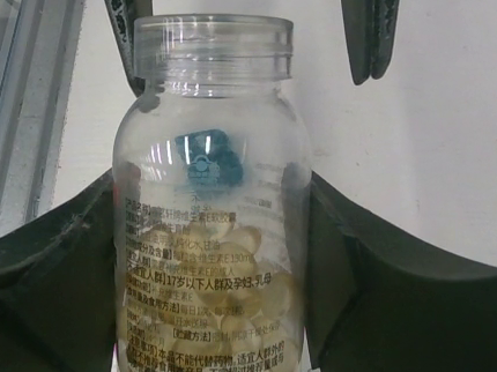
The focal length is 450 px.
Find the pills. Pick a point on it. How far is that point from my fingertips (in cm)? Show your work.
Where the fingertips would meet: at (212, 174), depth: about 14.9 cm
Pills: at (215, 326), depth: about 9.5 cm
Forward = object depth - fingertip depth = 9.5 - 14.9 = -5.4 cm
Right of the fingertips: about 0.1 cm
Down from the fingertips: about 2.6 cm
Distance = sqrt(forward^2 + right^2 + down^2) = sqrt((-5.4)^2 + 0.1^2 + 2.6^2) = 6.0 cm
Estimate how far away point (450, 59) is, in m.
0.368
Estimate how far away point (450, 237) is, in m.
0.309
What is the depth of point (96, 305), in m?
0.101
